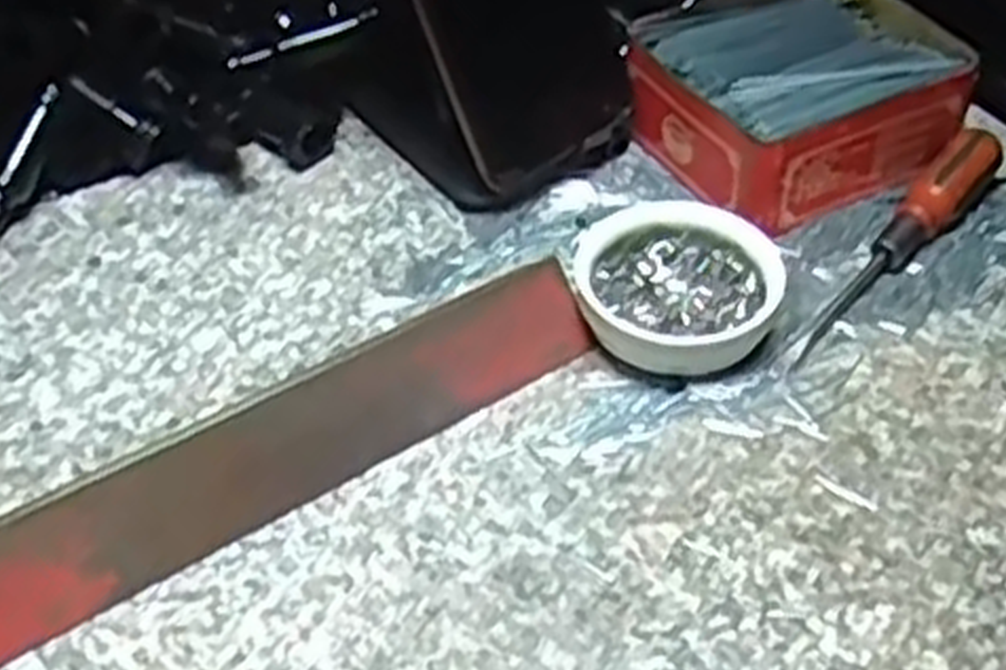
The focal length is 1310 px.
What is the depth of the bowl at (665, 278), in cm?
46.8
